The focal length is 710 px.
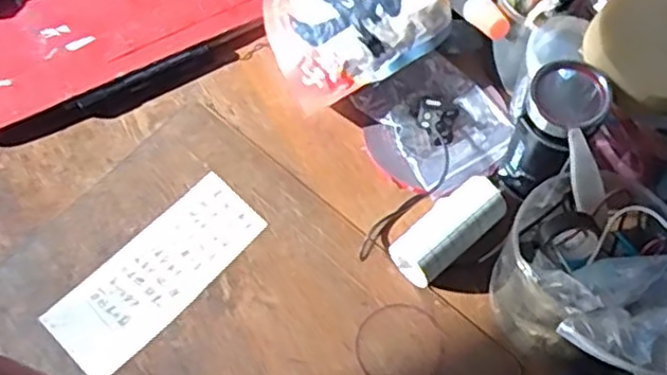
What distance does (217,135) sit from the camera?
0.687 metres

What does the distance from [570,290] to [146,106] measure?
1.424ft

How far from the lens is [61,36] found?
2.351 feet

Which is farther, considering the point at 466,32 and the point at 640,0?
the point at 466,32

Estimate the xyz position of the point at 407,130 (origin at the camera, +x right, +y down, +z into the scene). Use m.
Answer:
(0.070, -0.054, 0.670)

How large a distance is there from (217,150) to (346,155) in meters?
0.123

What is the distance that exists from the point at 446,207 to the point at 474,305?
8.9 cm

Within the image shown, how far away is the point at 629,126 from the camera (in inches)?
22.33

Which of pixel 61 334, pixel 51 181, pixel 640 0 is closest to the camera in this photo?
pixel 640 0

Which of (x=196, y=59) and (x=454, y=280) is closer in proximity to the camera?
(x=454, y=280)

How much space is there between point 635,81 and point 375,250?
0.255 meters

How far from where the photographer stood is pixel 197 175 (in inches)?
26.24

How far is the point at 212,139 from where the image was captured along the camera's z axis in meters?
0.685

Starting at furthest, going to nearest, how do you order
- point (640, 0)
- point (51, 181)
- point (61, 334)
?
point (51, 181) > point (61, 334) > point (640, 0)

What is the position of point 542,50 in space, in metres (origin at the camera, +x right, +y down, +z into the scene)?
(0.179, -0.117, 0.604)

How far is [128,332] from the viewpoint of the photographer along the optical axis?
60.6 centimetres

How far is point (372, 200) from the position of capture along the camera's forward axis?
64.8 cm

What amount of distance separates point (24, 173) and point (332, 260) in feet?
0.985

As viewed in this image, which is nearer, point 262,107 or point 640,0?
point 640,0

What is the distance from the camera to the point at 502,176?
624 mm

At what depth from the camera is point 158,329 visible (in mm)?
608

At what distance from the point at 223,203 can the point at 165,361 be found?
0.490 ft

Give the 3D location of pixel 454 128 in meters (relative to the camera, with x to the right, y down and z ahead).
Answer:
(0.114, -0.055, 0.666)
